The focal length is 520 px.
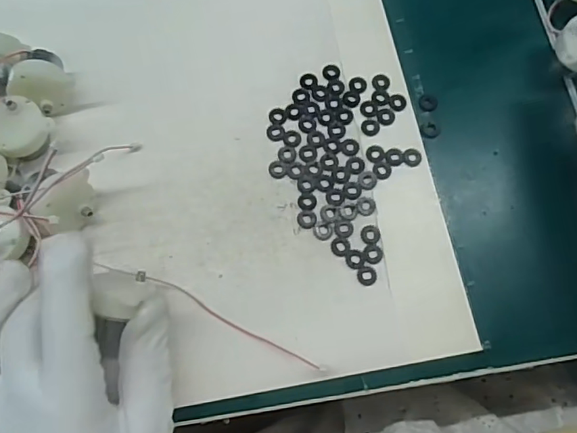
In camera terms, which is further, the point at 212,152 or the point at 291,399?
the point at 212,152

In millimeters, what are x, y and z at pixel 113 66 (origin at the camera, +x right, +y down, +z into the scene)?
(-109, -94, 317)

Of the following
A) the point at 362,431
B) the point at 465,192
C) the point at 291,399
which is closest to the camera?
the point at 291,399

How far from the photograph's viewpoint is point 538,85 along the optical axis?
317 mm

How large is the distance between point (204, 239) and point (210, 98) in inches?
3.45

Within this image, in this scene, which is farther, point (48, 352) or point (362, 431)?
point (362, 431)

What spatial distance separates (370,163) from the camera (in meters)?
0.298

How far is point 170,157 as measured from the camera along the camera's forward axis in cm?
29.8

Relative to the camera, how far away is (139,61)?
31.7cm

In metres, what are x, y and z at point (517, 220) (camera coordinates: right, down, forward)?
(0.127, 0.002, 0.296)

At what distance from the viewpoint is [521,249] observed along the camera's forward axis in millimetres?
294

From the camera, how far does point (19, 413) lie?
0.707 feet

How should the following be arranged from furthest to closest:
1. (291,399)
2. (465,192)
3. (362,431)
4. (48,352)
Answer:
(362,431)
(465,192)
(291,399)
(48,352)

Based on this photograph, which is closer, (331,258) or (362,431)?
(331,258)

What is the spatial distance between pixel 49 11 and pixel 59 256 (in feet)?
0.598

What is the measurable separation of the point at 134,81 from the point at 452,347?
0.779ft

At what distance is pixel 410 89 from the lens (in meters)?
0.313

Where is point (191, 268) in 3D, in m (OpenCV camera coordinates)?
(-0.053, 0.028, 0.279)

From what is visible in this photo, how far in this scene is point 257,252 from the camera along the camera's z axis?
283 mm

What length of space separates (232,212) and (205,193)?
0.019m

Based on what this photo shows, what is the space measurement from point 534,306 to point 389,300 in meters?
0.078

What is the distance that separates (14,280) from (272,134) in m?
0.156

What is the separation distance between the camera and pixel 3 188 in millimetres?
259
